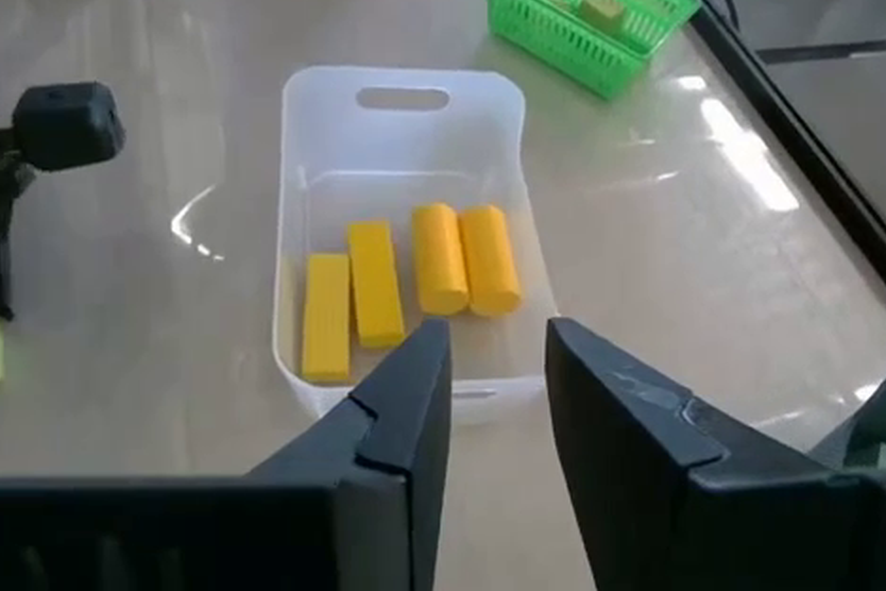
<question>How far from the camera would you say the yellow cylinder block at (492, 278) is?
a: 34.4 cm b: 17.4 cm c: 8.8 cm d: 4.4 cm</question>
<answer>a: 34.4 cm</answer>
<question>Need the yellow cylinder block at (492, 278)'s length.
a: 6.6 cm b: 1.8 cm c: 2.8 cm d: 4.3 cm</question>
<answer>a: 6.6 cm</answer>
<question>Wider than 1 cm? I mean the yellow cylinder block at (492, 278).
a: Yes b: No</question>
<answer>a: Yes</answer>
